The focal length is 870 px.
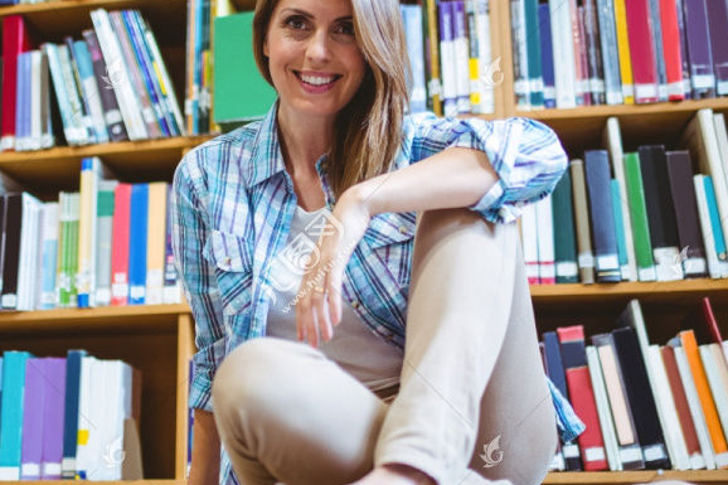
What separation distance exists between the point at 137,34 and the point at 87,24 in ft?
0.81

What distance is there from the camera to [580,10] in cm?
184

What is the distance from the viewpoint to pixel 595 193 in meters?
1.74

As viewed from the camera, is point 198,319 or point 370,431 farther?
point 198,319

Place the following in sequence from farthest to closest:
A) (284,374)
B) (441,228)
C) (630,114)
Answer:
1. (630,114)
2. (441,228)
3. (284,374)

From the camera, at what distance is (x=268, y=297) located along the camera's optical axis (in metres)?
1.10

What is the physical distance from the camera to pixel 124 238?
184 cm

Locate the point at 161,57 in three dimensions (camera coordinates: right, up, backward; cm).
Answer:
(-50, 45, -210)

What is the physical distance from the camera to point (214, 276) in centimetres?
120

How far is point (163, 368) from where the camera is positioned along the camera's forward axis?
2057 millimetres

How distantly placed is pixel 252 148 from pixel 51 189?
1.11 meters

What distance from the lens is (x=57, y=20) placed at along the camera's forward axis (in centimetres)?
206

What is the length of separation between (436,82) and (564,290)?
50cm

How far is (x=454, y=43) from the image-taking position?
1845mm

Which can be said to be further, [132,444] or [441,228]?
[132,444]

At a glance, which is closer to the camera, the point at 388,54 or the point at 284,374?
the point at 284,374

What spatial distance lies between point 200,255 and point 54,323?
2.80ft

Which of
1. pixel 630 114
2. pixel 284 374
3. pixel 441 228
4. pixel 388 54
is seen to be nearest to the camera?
pixel 284 374

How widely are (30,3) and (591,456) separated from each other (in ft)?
5.21

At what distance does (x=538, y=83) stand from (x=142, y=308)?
94 cm

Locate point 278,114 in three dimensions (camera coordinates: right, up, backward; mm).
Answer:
(-127, 192, -1291)

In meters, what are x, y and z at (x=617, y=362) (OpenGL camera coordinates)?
(0.48, -0.23, -1.67)

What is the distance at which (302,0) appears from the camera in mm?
1240
